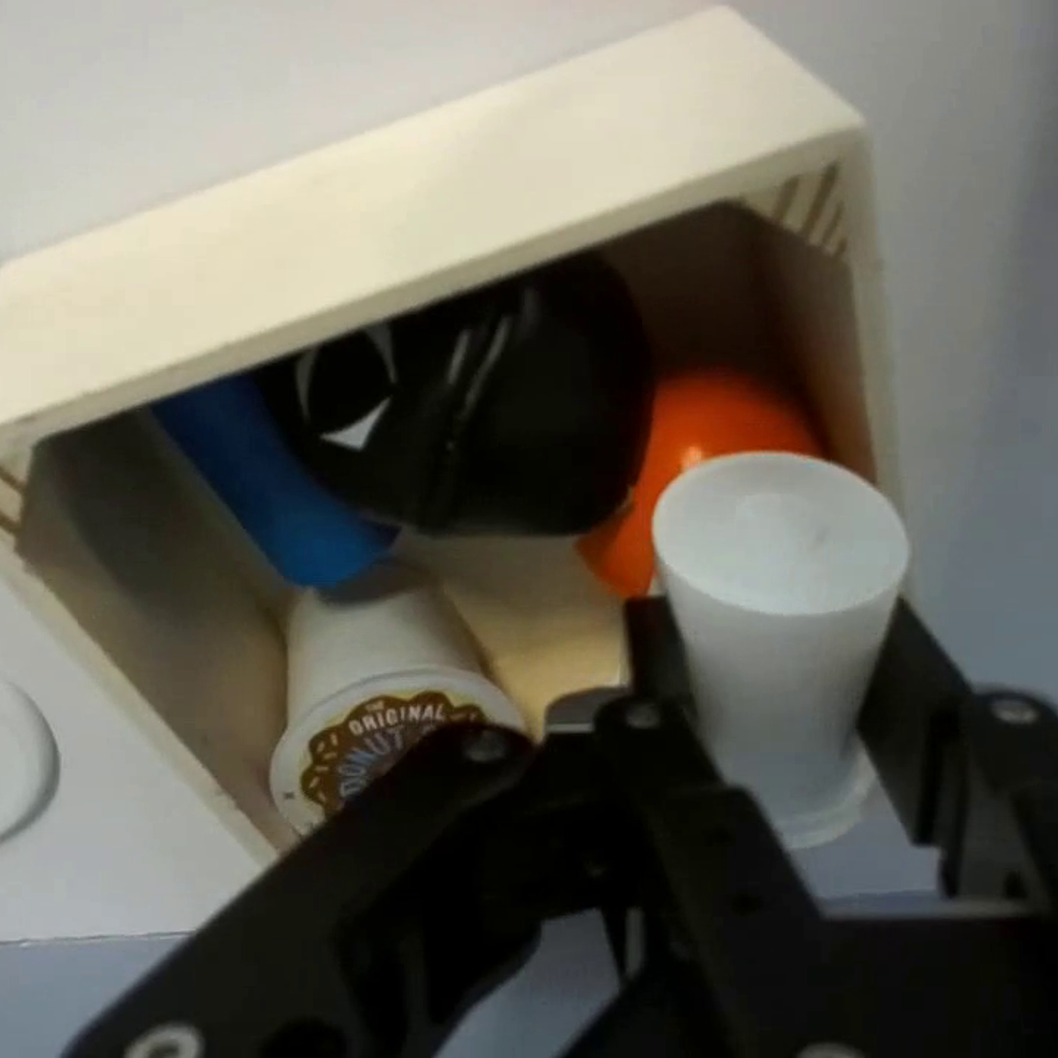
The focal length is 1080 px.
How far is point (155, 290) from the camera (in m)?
0.161
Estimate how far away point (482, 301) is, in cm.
16.1
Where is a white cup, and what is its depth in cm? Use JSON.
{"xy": [778, 531], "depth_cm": 14.9}
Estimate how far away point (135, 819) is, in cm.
29.2
